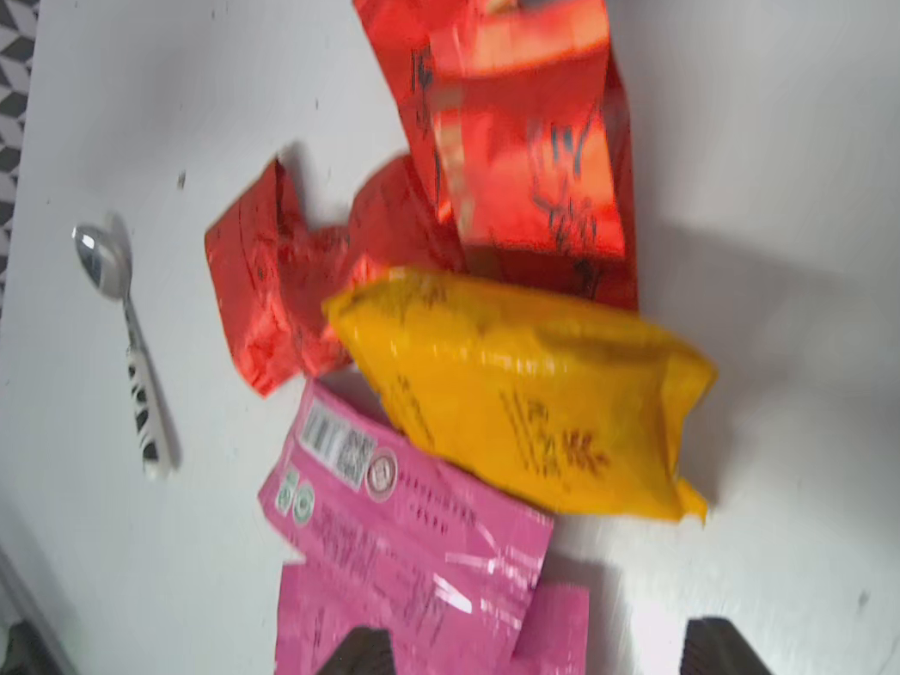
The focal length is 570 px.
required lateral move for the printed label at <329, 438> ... left
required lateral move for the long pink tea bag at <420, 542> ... left
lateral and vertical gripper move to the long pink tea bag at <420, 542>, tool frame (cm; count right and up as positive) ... [-2.8, -6.3]
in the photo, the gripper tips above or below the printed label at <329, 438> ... below
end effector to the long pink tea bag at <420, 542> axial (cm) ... 7.7
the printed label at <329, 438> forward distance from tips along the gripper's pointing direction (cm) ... 11.3
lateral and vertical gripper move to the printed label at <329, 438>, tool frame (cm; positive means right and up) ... [-6.6, -5.1]
